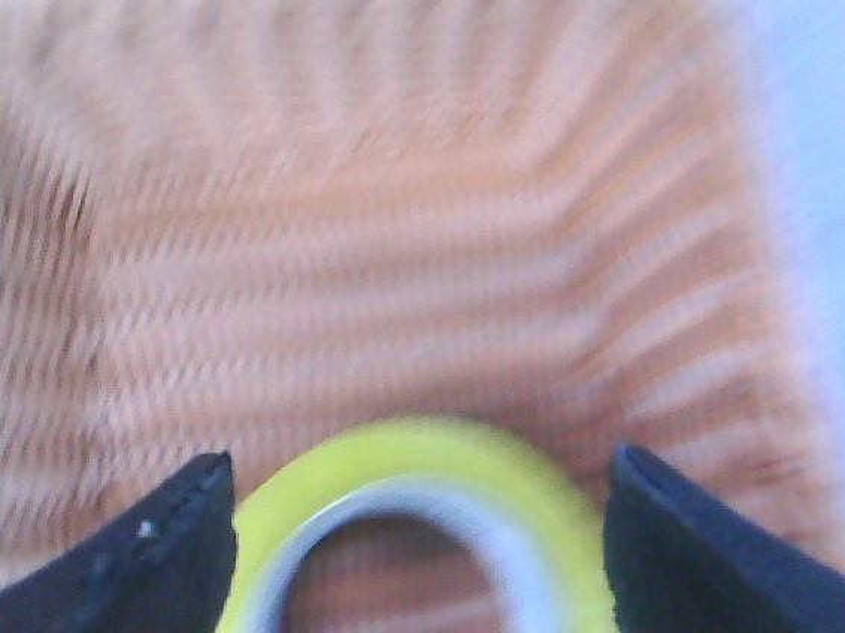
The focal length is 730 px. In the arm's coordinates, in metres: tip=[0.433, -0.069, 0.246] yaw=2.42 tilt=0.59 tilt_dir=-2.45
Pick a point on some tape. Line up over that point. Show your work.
Tape: at (469, 478)
Going straight down, the gripper lands at: (366, 516)
Gap right in the image ≈ 0.023 m
Gap up in the image ≈ 0.011 m
Image right, in the arm's axes = (cos(yaw), sin(yaw)) = (cos(2.42), sin(2.42)) = (-0.751, 0.661)
Image up, in the arm's axes = (-sin(yaw), cos(yaw)) = (-0.661, -0.751)
Move = gap right * image right + gap up * image up = 0.023 * (-0.751, 0.661) + 0.011 * (-0.661, -0.751) = (-0.025, 0.007) m
Goal = tip + move = (0.433, -0.069) + (-0.025, 0.007) = (0.408, -0.062) m
Length of the move = sqrt((-0.025)^2 + 0.007^2) = 0.026 m
Already lined up (within 0.02 m)? 0.026 >= 0.02, so no
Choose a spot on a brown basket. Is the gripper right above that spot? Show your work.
Brown basket: at (254, 230)
Going straight down, the gripper lands at: (366, 516)
Gap right in the image ≈ -0.040 m
Gap up in the image ≈ 0.090 m
Image right, in the arm's axes = (cos(yaw), sin(yaw)) = (cos(2.42), sin(2.42)) = (-0.751, 0.661)
Image up, in the arm's axes = (-sin(yaw), cos(yaw)) = (-0.661, -0.751)
Move = gap right * image right + gap up * image up = -0.040 * (-0.751, 0.661) + 0.090 * (-0.661, -0.751) = (-0.029, -0.094) m
Goal = tip + move = (0.433, -0.069) + (-0.029, -0.094) = (0.404, -0.163) m
Length of the move = sqrt((-0.029)^2 + (-0.094)^2) = 0.098 m
Lined up (within 0.02 m)? 0.098 >= 0.02, so no
